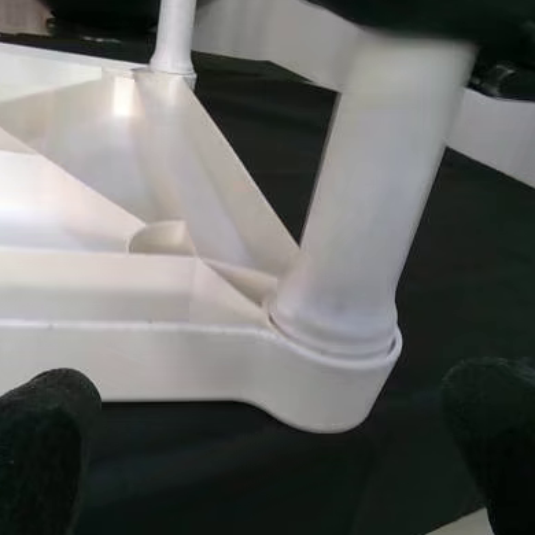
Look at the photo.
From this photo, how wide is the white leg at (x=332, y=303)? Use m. 0.035 m
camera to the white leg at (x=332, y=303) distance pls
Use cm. 19.6 cm
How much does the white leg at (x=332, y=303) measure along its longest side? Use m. 0.101 m
